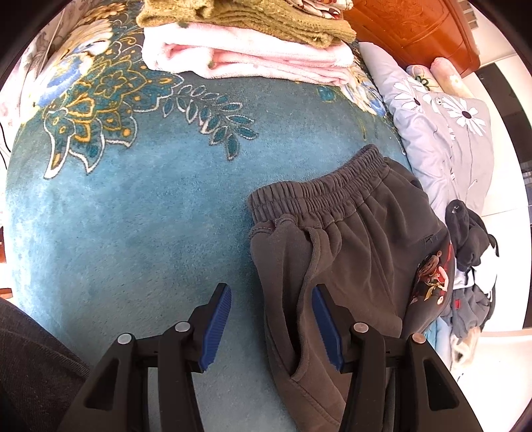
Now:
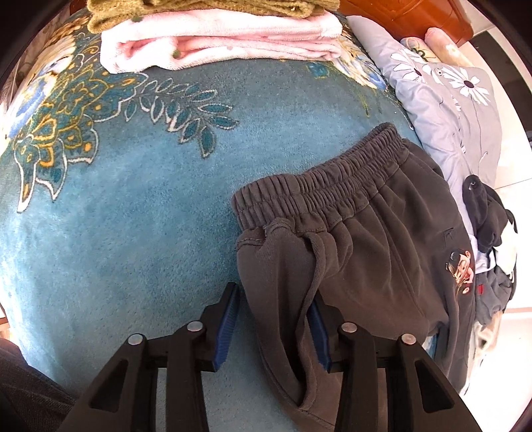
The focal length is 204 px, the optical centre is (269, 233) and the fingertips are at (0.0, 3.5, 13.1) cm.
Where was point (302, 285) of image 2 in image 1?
[302, 267]
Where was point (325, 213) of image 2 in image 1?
[321, 214]
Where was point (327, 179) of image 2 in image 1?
[323, 188]
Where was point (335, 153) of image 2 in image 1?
[333, 170]
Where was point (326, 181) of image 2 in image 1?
[323, 190]
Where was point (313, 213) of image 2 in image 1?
[311, 213]
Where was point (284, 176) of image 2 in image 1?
[291, 183]
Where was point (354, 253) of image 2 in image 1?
[342, 249]
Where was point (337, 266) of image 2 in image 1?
[330, 256]
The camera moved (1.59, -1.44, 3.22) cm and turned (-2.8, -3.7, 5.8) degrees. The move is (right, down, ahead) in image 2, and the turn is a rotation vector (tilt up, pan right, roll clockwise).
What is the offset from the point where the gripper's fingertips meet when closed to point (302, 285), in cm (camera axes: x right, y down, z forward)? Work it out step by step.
Same point in image 1: (302, 267)
Lens distortion: small
Corrected for the turn = (302, 267) rotated by (2.8, 3.7, -5.8) degrees = (318, 253)
Shift in y = 253 - 285 = -32 px
Pixels from centre = 253 - 233 = 20 px
Depth = (focal length * move down - pixels from centre * move ahead) / shift = (204 * (-1.44) - 20 * 3.22) / (-32) = (-293.76 - 64.4) / (-32) = -358.16 / (-32) = 11.2 cm
Right of the camera ≈ 1.9 cm
Down from the camera ≈ 3.0 cm
From the fingertips = (right, down, depth) - fingertips = (1.9, 3.0, 11.2) - (0.0, 3.5, 13.1) = (1.9, -0.5, -1.9) cm
Would the fingertips close on that exact spot? maybe
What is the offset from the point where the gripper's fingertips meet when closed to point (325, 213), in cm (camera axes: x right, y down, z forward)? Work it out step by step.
Same point in image 1: (321, 214)
Lens distortion: too large to triangulate
Depth by eye ≈ 14.7 cm
Right of the camera ≈ 4.2 cm
Down from the camera ≈ -1.5 cm
From the fingertips = (right, down, depth) - fingertips = (4.2, -1.5, 14.7) - (0.0, 3.5, 13.1) = (4.2, -5.0, 1.6) cm
Would the fingertips close on that exact spot? no
